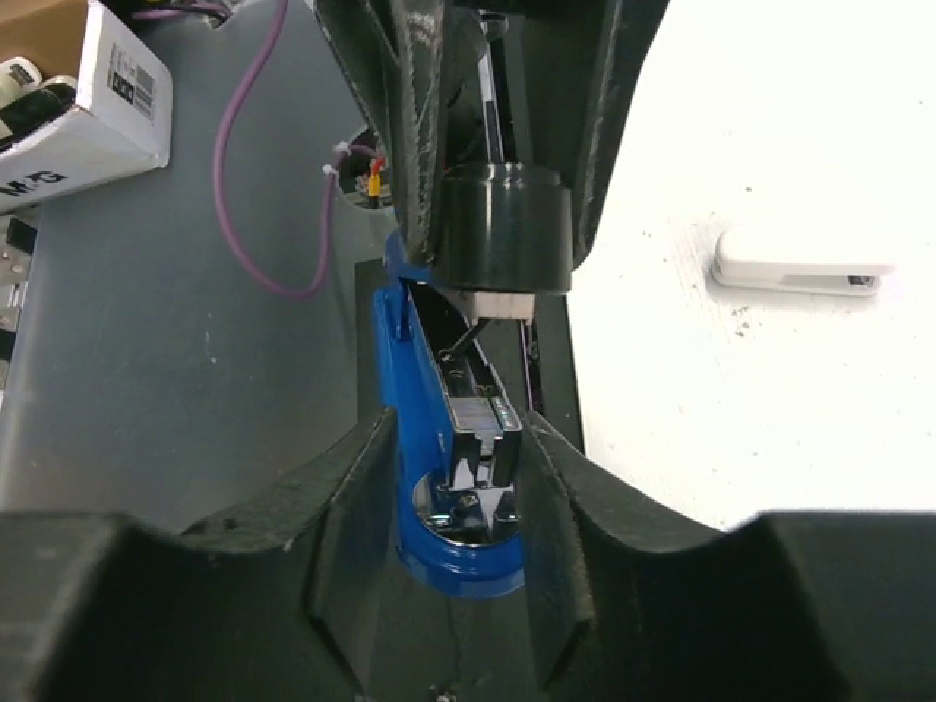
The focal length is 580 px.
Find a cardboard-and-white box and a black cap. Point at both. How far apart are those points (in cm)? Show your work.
Cardboard-and-white box: at (89, 103), depth ~ 49.9 cm
Black cap: at (506, 227), depth ~ 10.6 cm
Gap in the image plane ~ 38.8 cm
Depth gap = 49.9 - 10.6 = 39.3 cm
Total distance = sqrt(gap in the image plane**2 + depth gap**2) = sqrt(38.8**2 + 39.3**2) = 55.2 cm
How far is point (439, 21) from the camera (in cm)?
10.2
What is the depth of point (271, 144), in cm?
56.1
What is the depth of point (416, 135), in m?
0.109
